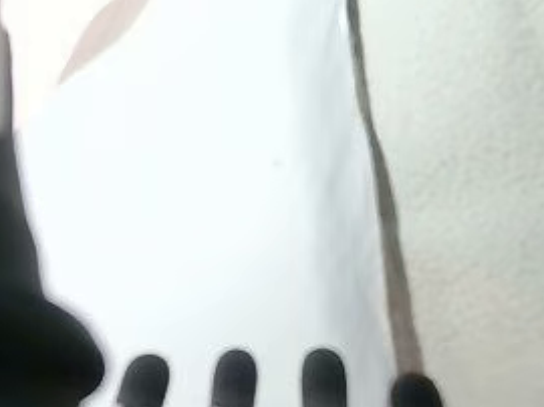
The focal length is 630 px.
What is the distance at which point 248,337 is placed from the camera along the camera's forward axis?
1.695 feet

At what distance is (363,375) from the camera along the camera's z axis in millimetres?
465

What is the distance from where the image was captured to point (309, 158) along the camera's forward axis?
1.913ft

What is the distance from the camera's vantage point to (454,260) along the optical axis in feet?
1.64

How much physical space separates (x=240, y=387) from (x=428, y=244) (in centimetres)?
38.0

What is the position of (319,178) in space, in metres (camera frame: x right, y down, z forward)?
(0.040, -0.022, 0.564)

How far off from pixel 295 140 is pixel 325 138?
0.03 m

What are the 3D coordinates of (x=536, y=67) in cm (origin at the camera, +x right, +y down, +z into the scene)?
(21.2, -10.8, 54.0)

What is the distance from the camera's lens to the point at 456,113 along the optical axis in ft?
1.80

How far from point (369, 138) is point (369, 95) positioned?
0.156 ft

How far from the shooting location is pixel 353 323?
0.48 meters

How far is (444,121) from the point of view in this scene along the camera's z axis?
0.55 meters

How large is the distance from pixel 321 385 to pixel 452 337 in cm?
35.2

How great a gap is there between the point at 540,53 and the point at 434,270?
200 millimetres

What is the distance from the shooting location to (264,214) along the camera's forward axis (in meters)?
0.57

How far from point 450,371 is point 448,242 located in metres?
0.10

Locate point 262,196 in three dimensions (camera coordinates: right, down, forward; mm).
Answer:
(-11, -7, 588)

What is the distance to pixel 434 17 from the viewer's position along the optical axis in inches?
23.74
